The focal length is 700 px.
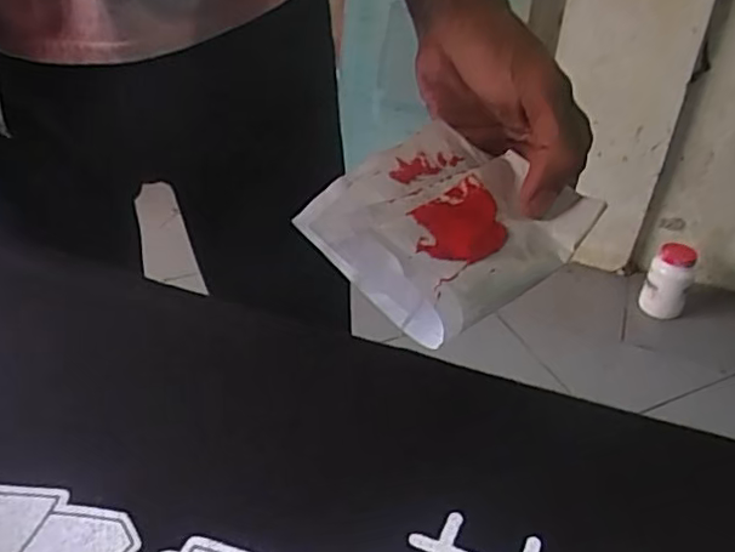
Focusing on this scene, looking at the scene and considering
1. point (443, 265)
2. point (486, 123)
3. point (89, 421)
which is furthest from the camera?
point (89, 421)

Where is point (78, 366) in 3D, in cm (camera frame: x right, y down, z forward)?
(-23.0, 7.3, 56.8)

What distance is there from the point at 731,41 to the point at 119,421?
140.8 centimetres

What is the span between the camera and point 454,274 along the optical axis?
276mm

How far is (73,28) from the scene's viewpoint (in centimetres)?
47.0

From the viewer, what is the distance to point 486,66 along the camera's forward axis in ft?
1.051

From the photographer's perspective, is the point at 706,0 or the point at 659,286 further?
the point at 659,286

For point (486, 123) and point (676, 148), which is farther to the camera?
point (676, 148)

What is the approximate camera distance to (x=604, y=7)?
146.3cm

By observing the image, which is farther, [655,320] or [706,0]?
[655,320]

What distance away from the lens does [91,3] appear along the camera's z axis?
0.459 meters

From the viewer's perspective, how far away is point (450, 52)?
1.127 feet

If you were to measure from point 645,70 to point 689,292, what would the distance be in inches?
20.51

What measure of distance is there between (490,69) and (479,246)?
0.277 ft

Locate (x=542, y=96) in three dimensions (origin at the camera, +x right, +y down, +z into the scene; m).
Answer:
(0.075, -0.077, 0.300)

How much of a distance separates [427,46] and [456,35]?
2.3cm

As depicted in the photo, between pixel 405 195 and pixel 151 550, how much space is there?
19.9cm

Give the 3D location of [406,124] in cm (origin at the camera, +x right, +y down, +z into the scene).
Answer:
(9.9, -37.6, 175.2)

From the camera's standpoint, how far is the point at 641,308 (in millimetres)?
1621

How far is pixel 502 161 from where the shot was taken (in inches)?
13.13

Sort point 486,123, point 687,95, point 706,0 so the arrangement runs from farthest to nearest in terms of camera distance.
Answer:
point 687,95 > point 706,0 > point 486,123

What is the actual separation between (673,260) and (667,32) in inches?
19.32

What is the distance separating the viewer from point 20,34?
0.467m
